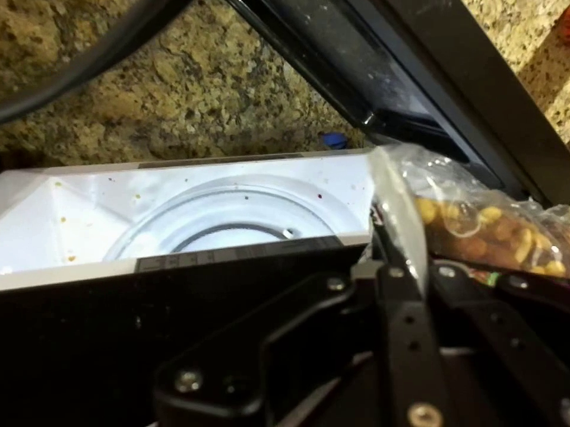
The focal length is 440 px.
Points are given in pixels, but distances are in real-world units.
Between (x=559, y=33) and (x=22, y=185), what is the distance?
60.9 centimetres

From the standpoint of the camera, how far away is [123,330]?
204 millimetres

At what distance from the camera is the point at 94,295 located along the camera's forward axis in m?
0.196

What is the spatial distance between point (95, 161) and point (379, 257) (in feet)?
1.290

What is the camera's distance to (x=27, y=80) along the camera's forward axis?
42.2 centimetres

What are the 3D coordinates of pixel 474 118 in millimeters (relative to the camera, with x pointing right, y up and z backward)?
(96, 48, -213)

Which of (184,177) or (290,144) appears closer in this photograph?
(184,177)

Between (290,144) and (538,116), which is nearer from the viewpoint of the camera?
(538,116)

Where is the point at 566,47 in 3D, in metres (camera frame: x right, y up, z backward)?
(0.358, 0.212, -0.528)

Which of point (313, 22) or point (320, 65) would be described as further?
point (320, 65)

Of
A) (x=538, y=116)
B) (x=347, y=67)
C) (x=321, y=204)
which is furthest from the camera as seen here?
(x=321, y=204)

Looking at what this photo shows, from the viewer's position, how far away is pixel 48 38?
16.28 inches

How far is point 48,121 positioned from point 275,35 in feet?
0.764

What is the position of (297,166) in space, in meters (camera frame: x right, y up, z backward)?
(0.014, 0.049, -0.449)

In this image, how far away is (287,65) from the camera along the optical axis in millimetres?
470

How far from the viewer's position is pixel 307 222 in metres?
0.461

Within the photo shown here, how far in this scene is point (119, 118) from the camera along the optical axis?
452 millimetres

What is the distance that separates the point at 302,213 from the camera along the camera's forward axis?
45.9cm

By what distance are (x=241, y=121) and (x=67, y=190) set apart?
0.182 meters

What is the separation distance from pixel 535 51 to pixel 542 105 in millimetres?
72

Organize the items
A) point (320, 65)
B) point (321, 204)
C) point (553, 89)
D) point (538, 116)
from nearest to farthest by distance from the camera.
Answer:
point (538, 116)
point (320, 65)
point (321, 204)
point (553, 89)

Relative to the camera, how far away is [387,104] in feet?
1.213

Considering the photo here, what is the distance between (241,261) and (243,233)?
0.237 m
